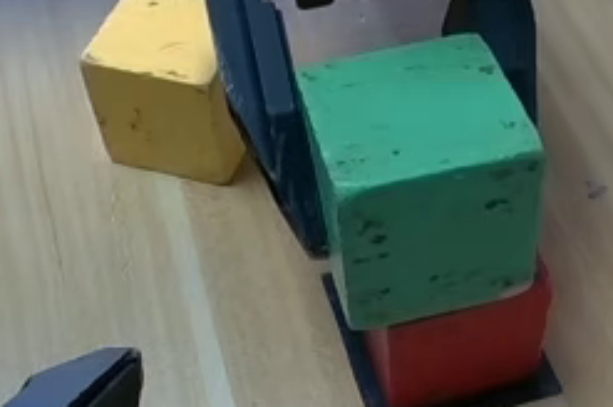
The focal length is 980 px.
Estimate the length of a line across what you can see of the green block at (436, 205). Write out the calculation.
Real size ≈ 5.5 cm
Endpoints: (403, 45), (459, 309)
Size in the image = √((459 − 403)² + (309 − 45)²) = 270 px
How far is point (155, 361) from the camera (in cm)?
25.9
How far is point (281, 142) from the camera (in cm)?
20.2
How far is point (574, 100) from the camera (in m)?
0.302
